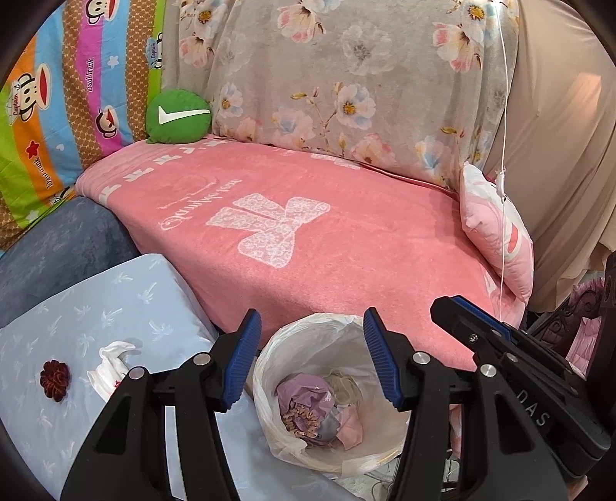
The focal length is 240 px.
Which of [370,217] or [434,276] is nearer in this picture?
[434,276]

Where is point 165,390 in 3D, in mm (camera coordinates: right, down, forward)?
(-55, 51, 64)

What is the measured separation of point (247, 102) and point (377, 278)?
920 millimetres

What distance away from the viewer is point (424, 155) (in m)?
0.756

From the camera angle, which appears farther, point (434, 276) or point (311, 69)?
point (311, 69)

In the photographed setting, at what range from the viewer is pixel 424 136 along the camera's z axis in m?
0.713

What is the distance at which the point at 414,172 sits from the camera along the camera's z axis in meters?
0.812

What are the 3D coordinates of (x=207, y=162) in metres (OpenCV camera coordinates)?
(-0.380, -0.322, 0.748)

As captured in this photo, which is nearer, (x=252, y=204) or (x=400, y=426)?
(x=400, y=426)

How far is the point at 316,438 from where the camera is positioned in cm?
35.4

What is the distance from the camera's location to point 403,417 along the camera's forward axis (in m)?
0.280

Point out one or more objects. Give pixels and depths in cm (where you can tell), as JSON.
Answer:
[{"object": "crumpled white tissue", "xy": [110, 364]}, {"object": "dark red scrunchie", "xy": [56, 380]}, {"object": "lined trash bin", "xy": [335, 459]}, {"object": "pink scrap", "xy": [352, 426], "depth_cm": 37.5}, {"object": "pale blue cushion", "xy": [96, 308]}, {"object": "pink blanket", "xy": [308, 231], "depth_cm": 51.4}]

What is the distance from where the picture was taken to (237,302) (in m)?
0.444

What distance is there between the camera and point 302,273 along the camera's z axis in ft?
1.373

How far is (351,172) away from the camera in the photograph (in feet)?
2.665

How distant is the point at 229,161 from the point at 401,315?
724mm

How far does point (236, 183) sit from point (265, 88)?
1.631 feet

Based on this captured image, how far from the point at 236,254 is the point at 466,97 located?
854 mm
